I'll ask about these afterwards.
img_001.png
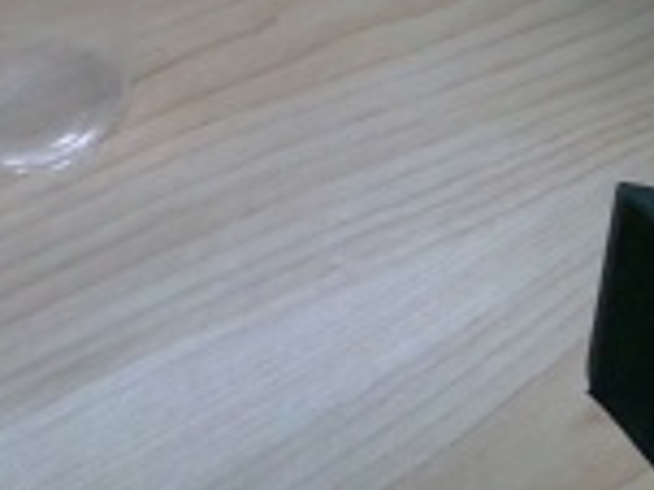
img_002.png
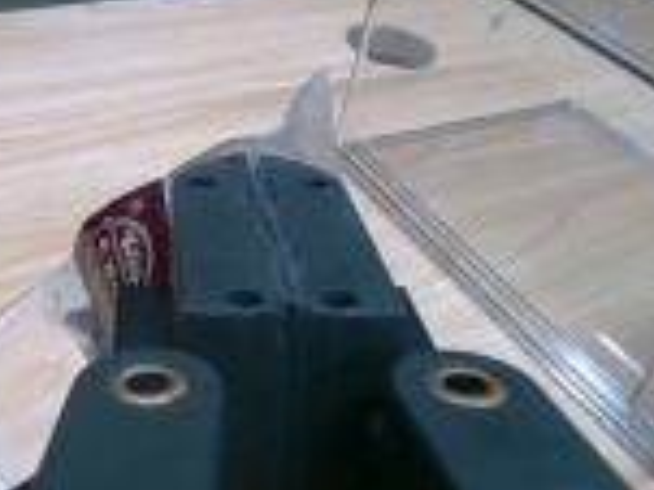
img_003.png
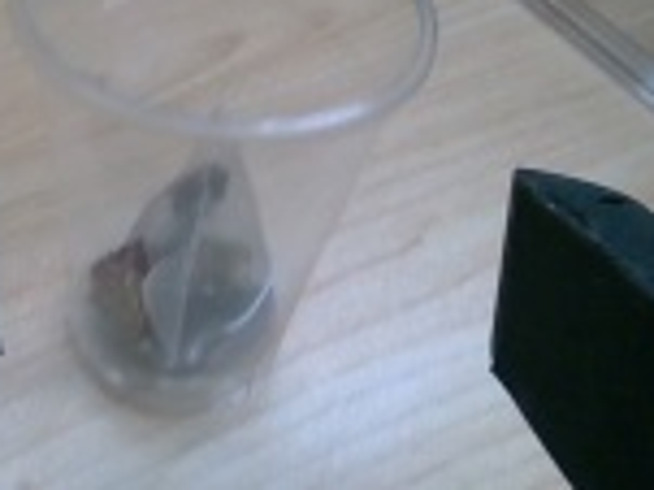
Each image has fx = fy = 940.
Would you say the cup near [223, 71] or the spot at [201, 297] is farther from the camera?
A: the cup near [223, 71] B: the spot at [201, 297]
A
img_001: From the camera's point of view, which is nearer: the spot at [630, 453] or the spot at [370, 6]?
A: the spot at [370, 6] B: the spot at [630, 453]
B
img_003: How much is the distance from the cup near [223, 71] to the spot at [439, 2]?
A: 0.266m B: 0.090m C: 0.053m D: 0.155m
D
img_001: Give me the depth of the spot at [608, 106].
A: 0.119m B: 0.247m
B
